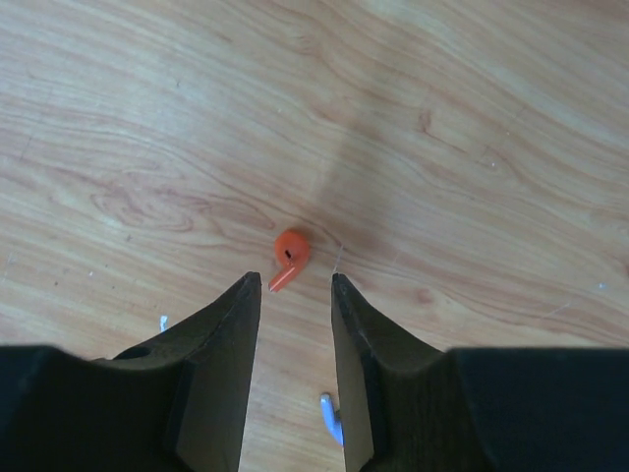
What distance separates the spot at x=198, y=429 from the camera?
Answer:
6.8 centimeters
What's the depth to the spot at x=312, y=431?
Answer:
23.0 centimeters
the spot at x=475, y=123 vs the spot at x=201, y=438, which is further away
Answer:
The spot at x=475, y=123
